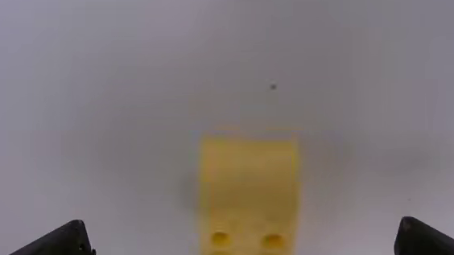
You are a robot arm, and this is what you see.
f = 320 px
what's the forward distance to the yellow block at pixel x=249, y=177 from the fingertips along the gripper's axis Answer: Close to 0.9 centimeters.
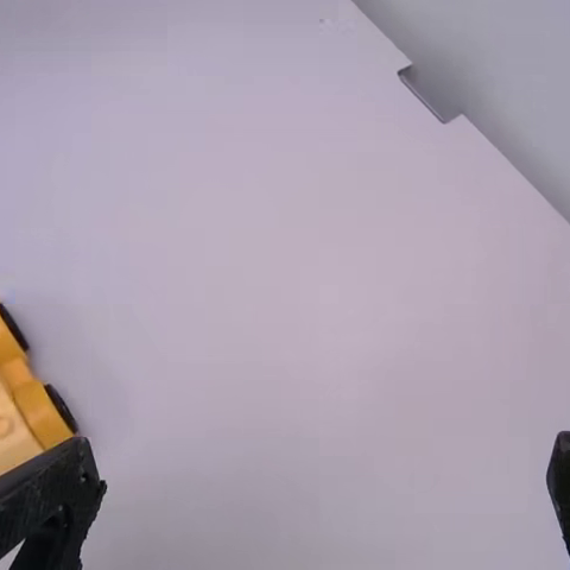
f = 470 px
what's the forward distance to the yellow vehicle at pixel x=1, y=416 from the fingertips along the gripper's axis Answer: Close to 7.5 centimeters.
